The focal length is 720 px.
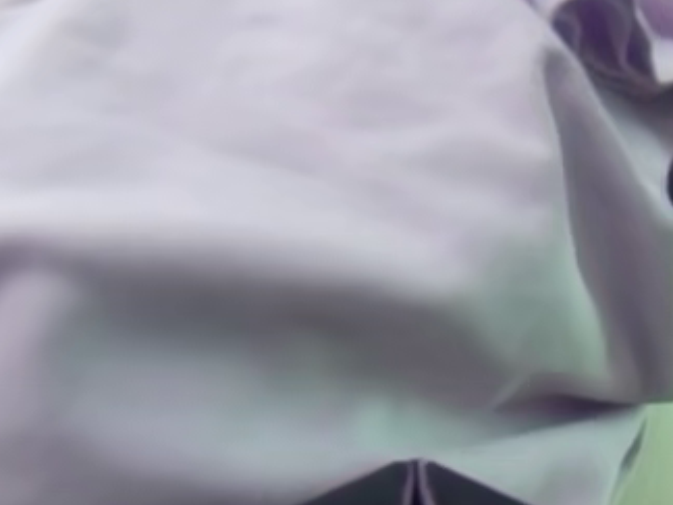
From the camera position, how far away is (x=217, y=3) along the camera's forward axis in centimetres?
14.5

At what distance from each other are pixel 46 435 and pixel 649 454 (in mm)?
225

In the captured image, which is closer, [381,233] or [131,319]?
[131,319]

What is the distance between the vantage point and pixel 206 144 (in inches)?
4.74

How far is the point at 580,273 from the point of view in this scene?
0.145m

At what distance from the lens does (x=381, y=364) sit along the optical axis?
117 mm

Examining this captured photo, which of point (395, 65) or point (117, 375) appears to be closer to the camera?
point (117, 375)

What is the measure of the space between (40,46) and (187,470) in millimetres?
79

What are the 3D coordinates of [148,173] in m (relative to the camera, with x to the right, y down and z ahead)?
(-0.030, -0.013, 0.110)

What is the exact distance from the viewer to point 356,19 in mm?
154

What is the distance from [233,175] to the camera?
0.117m

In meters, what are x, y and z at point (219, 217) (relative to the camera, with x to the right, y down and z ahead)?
(-0.018, -0.005, 0.108)

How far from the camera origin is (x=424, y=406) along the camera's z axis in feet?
0.408

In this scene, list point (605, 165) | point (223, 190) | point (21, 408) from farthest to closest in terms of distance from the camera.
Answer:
point (605, 165) > point (223, 190) > point (21, 408)

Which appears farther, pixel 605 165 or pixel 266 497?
pixel 605 165

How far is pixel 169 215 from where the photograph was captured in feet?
0.342

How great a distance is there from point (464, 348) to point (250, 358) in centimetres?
4.1

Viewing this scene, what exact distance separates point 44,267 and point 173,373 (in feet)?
0.077

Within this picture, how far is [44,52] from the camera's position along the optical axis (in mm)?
118

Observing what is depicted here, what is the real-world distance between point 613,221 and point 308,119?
0.228 feet

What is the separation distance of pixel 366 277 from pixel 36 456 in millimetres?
56

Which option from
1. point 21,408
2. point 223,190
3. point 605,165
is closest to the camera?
point 21,408

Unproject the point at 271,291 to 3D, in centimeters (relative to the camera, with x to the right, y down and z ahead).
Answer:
(-1.0, 0.6, 10.4)
